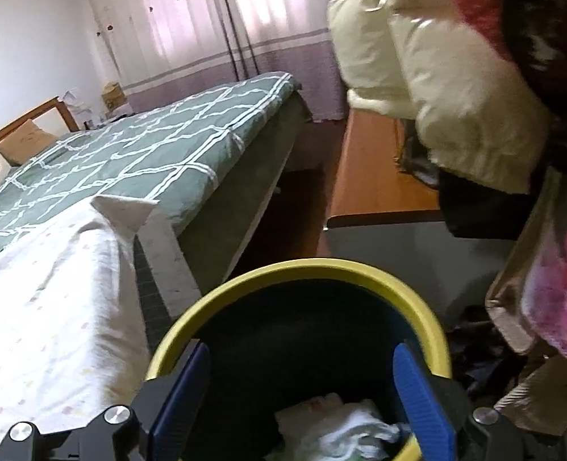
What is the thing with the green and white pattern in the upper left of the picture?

A bed

What's the spatial distance between the yellow-rimmed trash bin at (304, 280) and the point at (200, 153)? Use a full sentence.

The point at (200, 153) lies at a distance from the yellow-rimmed trash bin at (304, 280) of about 88.1 centimeters.

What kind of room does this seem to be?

It looks like a bedroom.

i need the depth for the point at (229, 327)
Use a full sentence.

From the lens, the point at (229, 327) is about 32.3 centimeters away.

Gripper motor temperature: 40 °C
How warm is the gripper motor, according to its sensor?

The gripper motor is at 40 °C.

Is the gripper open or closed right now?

Open

How far back from the lens is the yellow-rimmed trash bin at (304, 280)? Use a full sentence.

The photo places the yellow-rimmed trash bin at (304, 280) at a depth of 32.1 centimeters.

